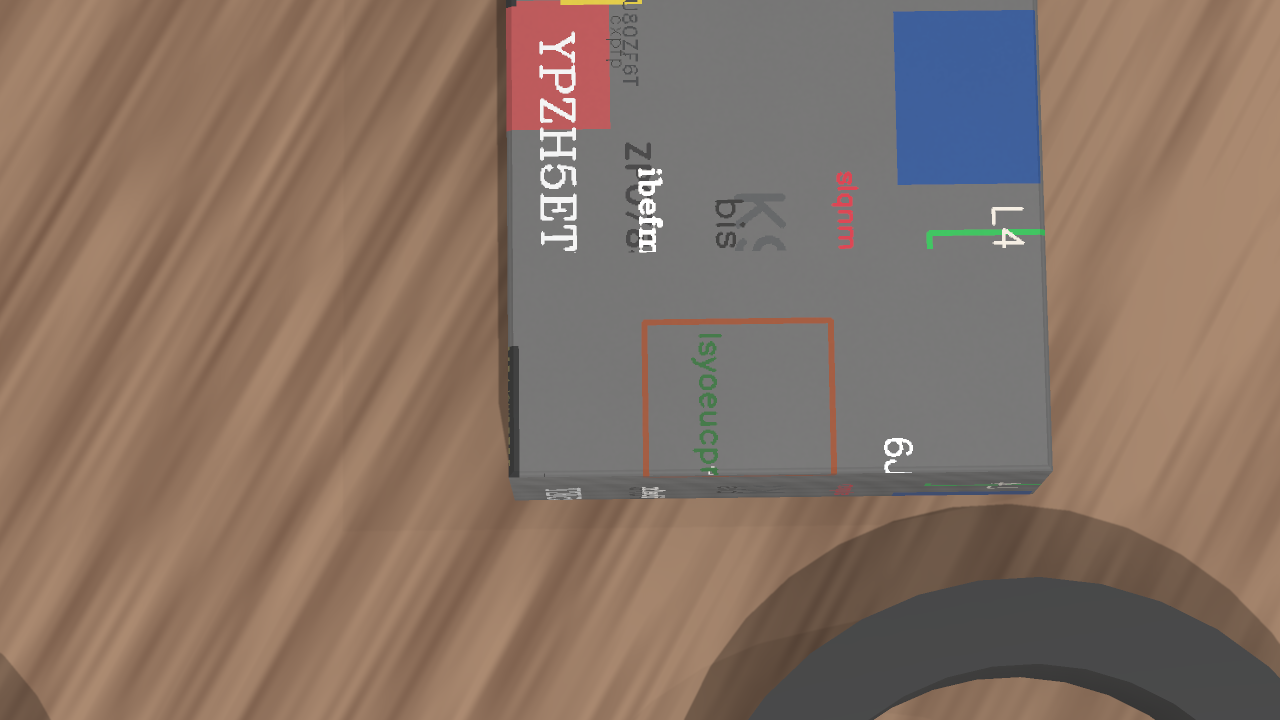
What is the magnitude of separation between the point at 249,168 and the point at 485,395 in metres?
0.050

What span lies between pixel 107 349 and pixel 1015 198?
0.138m

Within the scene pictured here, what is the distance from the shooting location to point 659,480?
0.487m

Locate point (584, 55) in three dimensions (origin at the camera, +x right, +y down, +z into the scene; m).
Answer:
(-0.008, -0.044, 0.491)

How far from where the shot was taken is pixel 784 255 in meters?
0.486

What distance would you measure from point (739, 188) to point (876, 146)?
0.068ft

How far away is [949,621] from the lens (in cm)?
48.0

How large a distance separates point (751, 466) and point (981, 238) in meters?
0.047

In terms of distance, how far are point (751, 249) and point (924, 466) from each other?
0.040m

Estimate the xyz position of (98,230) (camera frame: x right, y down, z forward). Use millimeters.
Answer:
(-82, -20, 514)

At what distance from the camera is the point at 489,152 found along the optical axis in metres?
0.516

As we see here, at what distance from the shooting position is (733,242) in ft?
1.597

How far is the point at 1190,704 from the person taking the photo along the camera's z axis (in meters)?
0.478

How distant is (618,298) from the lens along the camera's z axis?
485 mm

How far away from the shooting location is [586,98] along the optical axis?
19.30 inches

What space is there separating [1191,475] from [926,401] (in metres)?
0.050

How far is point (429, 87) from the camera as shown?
0.518 metres

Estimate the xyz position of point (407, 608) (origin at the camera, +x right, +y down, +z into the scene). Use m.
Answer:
(-0.035, 0.037, 0.504)
